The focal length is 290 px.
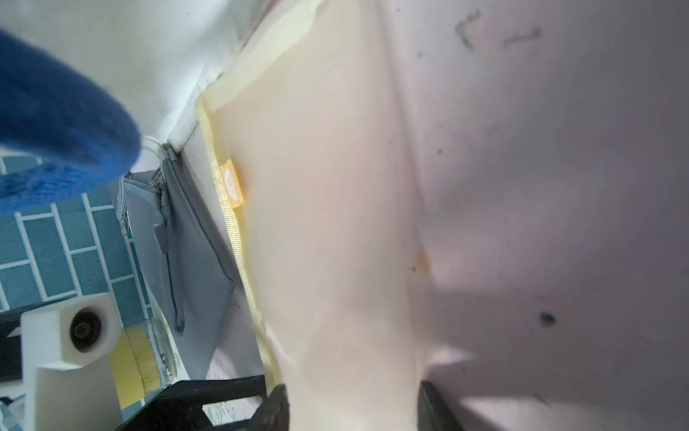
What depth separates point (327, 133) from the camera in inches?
3.65

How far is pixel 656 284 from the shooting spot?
0.050 m

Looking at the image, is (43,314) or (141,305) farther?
(141,305)

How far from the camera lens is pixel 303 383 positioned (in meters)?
0.147

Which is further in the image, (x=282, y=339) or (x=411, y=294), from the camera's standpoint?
(x=282, y=339)

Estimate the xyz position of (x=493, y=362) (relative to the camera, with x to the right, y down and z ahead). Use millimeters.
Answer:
(39, 36, 73)

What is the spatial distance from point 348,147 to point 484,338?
6.3 centimetres

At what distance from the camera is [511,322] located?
0.223ft

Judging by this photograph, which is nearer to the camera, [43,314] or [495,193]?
[495,193]

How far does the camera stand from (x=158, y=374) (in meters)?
0.436

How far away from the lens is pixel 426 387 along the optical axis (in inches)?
3.39

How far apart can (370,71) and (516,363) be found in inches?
3.12

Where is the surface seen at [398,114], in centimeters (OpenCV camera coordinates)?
(1.4, -2.5, 7.7)

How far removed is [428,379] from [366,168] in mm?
65

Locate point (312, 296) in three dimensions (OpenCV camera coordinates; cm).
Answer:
(-1.3, 3.3, 12.1)

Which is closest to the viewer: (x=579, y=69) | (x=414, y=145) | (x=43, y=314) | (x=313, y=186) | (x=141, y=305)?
(x=579, y=69)

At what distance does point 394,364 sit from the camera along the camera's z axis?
0.322 feet

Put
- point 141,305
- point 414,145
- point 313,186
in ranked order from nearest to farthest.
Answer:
1. point 414,145
2. point 313,186
3. point 141,305

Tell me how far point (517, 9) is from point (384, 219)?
0.054 metres

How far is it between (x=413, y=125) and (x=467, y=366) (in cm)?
6.4

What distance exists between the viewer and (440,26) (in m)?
0.067

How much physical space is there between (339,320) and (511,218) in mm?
74

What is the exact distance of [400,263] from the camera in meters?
0.088
